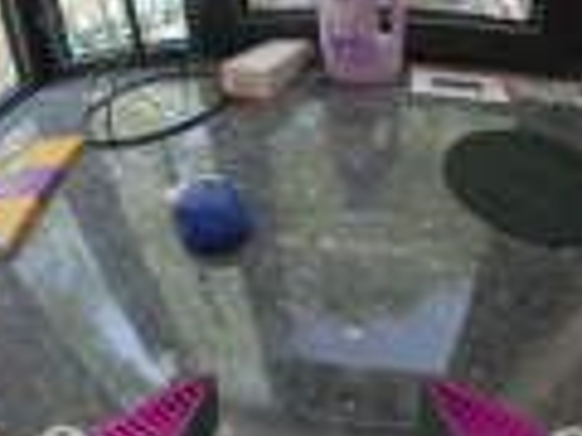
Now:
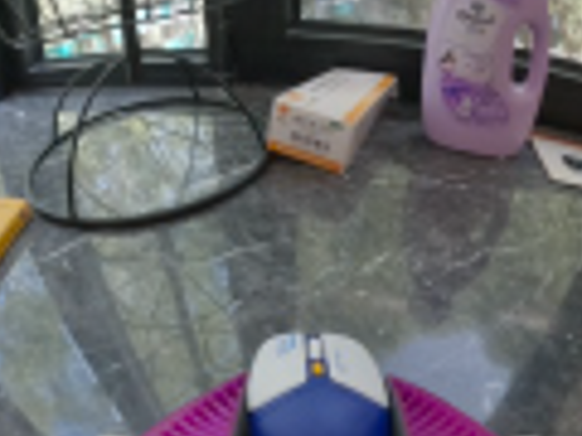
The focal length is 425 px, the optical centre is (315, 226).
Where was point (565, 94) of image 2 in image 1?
[441, 36]
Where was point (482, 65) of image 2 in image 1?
[350, 26]
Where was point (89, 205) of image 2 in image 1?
[120, 135]
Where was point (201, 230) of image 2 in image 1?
[185, 140]
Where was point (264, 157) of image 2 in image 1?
[221, 99]
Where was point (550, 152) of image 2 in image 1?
[423, 76]
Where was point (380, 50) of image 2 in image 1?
[301, 24]
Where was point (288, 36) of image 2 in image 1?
[239, 24]
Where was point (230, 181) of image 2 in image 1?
[200, 113]
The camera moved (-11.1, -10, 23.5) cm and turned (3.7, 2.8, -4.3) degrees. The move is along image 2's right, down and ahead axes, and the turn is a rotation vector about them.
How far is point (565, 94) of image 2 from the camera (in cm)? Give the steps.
Same point in image 1: (441, 36)
Lens distortion: too large to triangulate
Depth by eye ≈ 45.4 cm
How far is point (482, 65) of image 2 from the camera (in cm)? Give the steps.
Same point in image 1: (350, 26)
Lens distortion: too large to triangulate
Depth by eye ≈ 35.6 cm
